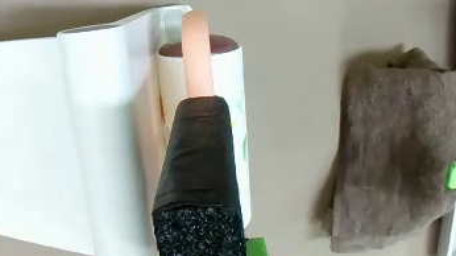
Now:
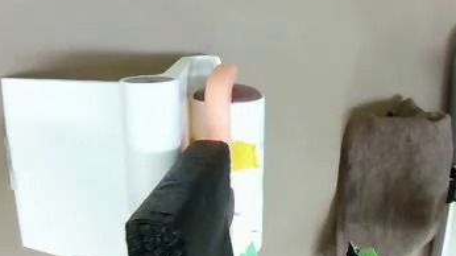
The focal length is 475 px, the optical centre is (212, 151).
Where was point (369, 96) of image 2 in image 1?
[367, 46]
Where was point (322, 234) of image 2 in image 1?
[320, 198]
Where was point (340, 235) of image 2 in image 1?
[338, 199]
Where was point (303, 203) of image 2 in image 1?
[299, 165]
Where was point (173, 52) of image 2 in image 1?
[140, 3]
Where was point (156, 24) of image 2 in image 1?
out of view
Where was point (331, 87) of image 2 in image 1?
[324, 36]
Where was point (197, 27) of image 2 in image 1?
out of view
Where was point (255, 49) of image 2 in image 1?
out of view
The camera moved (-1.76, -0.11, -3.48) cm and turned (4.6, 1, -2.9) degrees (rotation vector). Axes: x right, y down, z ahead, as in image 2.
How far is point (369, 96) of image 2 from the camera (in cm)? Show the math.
In image 1: (367, 46)
Lens distortion: too large to triangulate
Depth ≈ 41.0 cm
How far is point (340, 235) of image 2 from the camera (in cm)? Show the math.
In image 1: (338, 199)
Lens distortion: too large to triangulate
Depth ≈ 42.1 cm
